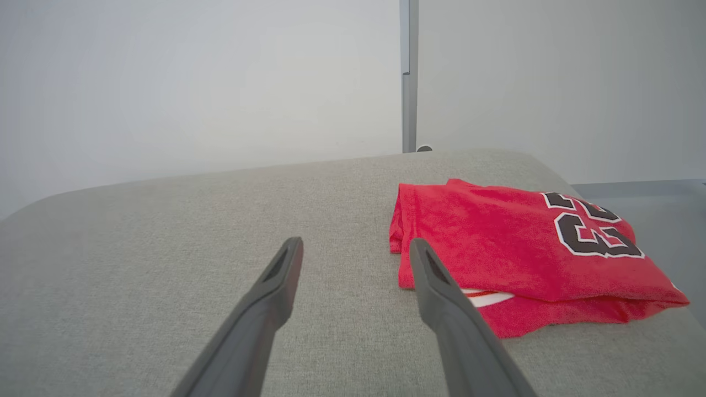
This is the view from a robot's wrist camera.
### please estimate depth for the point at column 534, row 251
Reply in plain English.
Looks like 24.6 cm.

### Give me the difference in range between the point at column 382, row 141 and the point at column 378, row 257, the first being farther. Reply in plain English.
I'd say 40.8 cm.

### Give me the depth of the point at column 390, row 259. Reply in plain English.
Maybe 29.5 cm.

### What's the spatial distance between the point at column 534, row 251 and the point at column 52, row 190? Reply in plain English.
Close to 125.0 cm.

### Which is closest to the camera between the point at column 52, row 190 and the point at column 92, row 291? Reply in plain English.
Looks like the point at column 92, row 291.

